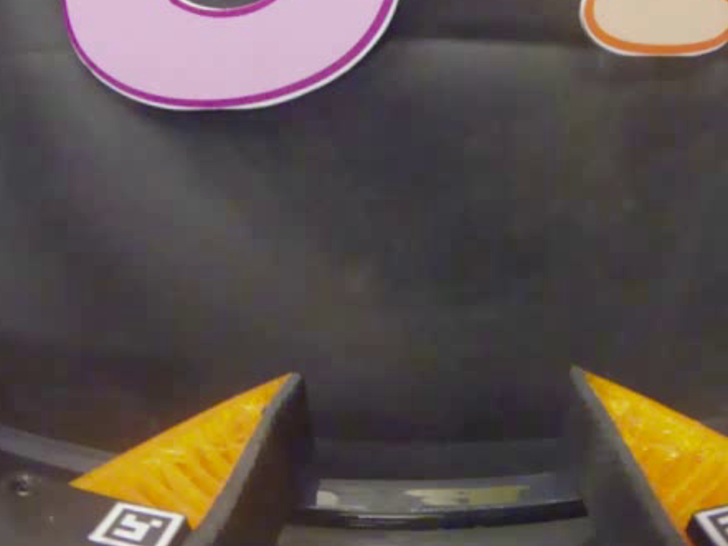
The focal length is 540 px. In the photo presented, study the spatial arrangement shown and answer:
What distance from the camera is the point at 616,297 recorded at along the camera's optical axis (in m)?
0.358

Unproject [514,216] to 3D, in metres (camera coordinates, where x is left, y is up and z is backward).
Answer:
(-0.096, 0.040, -0.337)

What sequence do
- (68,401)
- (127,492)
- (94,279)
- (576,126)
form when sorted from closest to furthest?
(127,492)
(576,126)
(94,279)
(68,401)

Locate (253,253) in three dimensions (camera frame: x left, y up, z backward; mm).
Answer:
(77, 14, -374)

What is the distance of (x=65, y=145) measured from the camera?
0.356 metres

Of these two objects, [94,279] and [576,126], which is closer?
[576,126]

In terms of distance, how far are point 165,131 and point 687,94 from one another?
0.348 m

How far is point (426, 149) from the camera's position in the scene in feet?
1.056

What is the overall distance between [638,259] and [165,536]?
0.352 metres

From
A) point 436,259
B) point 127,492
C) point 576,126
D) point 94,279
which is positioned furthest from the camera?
point 94,279

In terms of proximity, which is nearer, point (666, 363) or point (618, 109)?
point (618, 109)

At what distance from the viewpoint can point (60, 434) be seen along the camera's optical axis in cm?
51.7

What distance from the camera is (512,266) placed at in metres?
0.354

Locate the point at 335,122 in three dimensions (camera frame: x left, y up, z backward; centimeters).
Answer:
(1.9, 10.5, -32.1)

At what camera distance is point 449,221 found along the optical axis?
1.128 feet

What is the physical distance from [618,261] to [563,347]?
0.086 m

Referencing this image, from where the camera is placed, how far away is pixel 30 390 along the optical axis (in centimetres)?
49.1

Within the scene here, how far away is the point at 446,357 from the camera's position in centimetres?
39.6

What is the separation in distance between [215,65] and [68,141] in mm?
142

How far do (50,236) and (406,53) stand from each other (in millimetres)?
327

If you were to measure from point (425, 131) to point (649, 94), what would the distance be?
14.6 cm

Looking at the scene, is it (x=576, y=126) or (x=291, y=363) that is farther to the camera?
(x=291, y=363)

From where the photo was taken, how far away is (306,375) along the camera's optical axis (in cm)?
41.9
